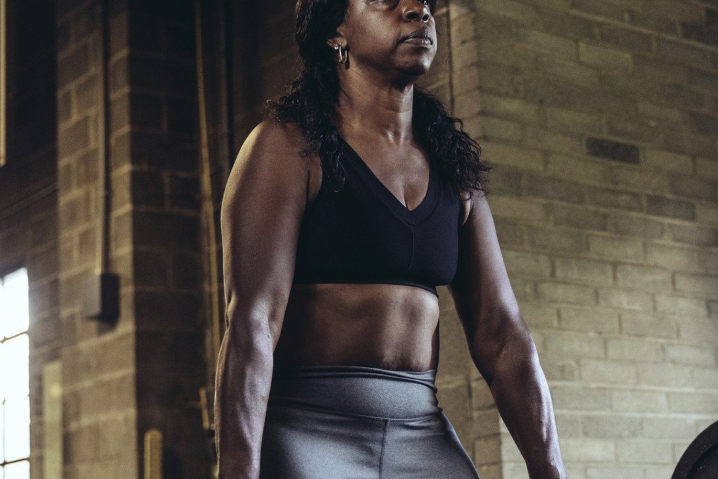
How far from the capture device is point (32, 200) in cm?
722

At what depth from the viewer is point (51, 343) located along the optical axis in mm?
6823

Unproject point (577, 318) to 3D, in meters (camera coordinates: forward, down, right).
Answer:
(4.41, 0.25, 0.70)

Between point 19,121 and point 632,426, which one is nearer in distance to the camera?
point 632,426

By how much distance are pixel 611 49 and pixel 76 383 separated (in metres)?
2.93

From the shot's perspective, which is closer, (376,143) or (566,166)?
(376,143)

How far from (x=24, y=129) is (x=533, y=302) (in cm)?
393

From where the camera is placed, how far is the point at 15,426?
7309 millimetres

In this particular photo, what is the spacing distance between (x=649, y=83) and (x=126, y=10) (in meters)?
2.53

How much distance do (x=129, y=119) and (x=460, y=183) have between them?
4.01 m

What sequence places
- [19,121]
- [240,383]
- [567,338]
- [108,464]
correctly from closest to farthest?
[240,383] < [567,338] < [108,464] < [19,121]

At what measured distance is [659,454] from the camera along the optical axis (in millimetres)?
4484

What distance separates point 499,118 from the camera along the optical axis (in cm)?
436

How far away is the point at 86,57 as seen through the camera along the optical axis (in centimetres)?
646

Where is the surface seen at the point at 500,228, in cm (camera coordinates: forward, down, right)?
(427, -4, 44)

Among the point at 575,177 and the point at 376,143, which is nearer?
the point at 376,143

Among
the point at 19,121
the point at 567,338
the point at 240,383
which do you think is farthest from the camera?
the point at 19,121

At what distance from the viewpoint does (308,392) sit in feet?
6.76

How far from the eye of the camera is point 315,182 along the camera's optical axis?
6.91ft

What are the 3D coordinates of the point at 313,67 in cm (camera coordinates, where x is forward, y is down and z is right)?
(227, -28, -7)

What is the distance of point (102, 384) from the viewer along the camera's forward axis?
6.06 meters

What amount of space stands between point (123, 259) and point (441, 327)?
6.86 ft

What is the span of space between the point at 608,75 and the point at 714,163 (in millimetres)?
562
